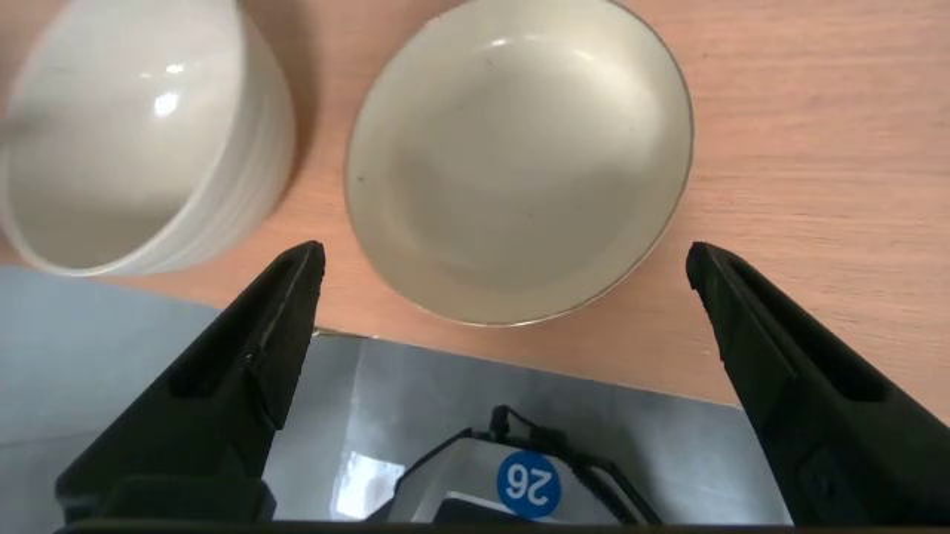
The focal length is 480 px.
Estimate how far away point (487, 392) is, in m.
0.989
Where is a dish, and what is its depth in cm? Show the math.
Position in the image: (518, 156)
Edges: (346, 163), (690, 163)
Size in pixels = 690 - 346 = 344 px
Physical size ≈ 15.2 cm
Depth = focal length × physical size / size in pixels = 480 × 15.2 / 344 = 21.2 cm
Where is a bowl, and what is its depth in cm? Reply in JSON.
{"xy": [141, 134], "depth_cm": 27.9}
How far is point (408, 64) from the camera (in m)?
0.228
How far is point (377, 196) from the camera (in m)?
0.234
